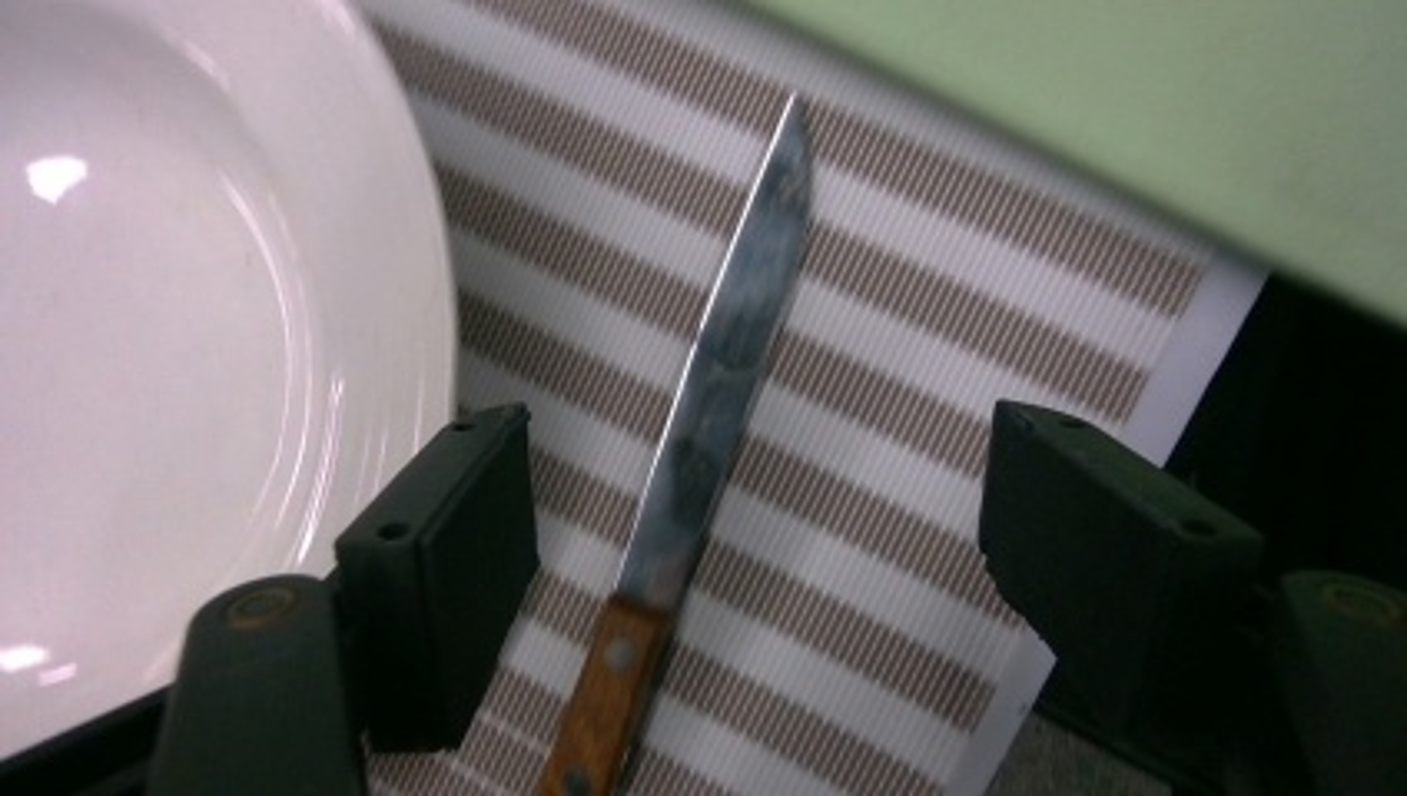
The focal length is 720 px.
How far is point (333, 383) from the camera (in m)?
0.158
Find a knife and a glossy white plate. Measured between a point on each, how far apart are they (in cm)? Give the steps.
Knife: pixel (715, 376), depth ≈ 15.5 cm
Glossy white plate: pixel (180, 333), depth ≈ 16.9 cm
Gap in the image plane ≈ 12.7 cm
Depth gap = 16.9 - 15.5 = 1.4 cm
Straight-line distance = √(gap in the image plane² + depth gap²) = √(12.7² + 1.4²) = 12.8 cm
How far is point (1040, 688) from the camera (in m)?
0.149
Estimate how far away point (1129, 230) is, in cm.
14.6
